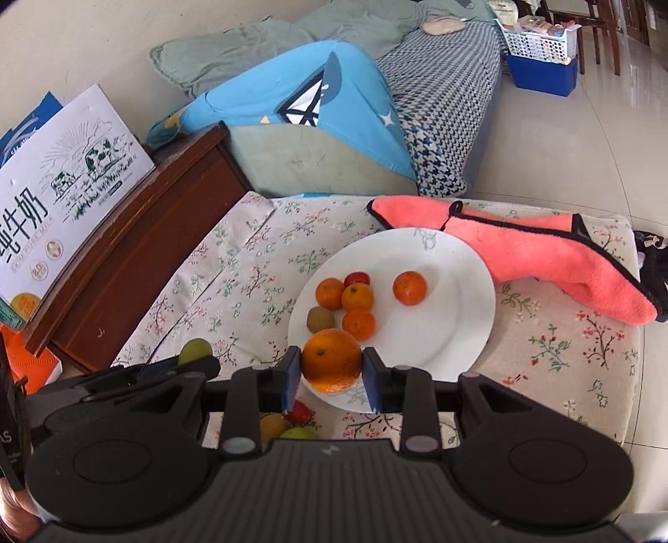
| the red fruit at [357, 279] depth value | 31.4 cm |
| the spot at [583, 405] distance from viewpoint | 16.5 cm |
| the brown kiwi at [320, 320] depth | 29.5 cm |
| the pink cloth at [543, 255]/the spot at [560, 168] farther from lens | the spot at [560, 168] |
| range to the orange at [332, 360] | 12.9 cm |
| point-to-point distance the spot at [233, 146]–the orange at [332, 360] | 51.2 cm |
